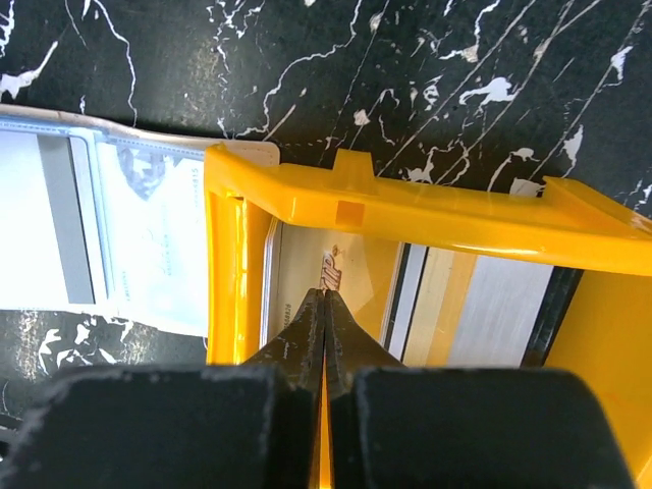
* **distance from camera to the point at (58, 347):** 23 cm
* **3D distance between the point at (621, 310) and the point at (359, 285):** 11 cm
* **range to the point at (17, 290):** 19 cm
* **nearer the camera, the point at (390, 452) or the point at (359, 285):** the point at (390, 452)
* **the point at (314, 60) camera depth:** 16 cm
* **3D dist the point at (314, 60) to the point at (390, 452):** 16 cm
